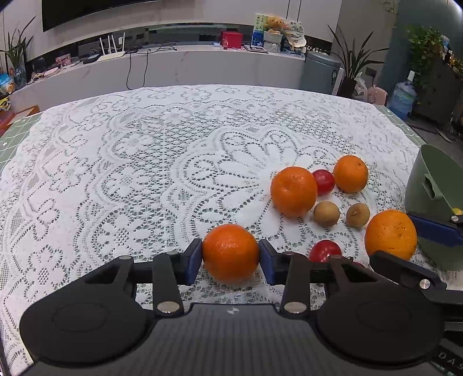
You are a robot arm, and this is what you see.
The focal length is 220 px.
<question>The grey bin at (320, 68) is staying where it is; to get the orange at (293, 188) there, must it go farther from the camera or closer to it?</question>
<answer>Farther</answer>
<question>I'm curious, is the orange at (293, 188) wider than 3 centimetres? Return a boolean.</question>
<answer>True</answer>
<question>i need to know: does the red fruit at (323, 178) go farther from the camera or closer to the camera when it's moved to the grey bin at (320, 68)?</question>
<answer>Farther</answer>
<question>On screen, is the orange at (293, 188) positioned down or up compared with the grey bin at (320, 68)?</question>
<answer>Down</answer>
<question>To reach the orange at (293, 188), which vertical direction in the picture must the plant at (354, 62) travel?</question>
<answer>Down</answer>
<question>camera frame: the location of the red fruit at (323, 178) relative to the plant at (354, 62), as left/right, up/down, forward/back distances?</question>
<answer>97.2 centimetres left, then 113.8 centimetres down, then 119.0 centimetres back</answer>
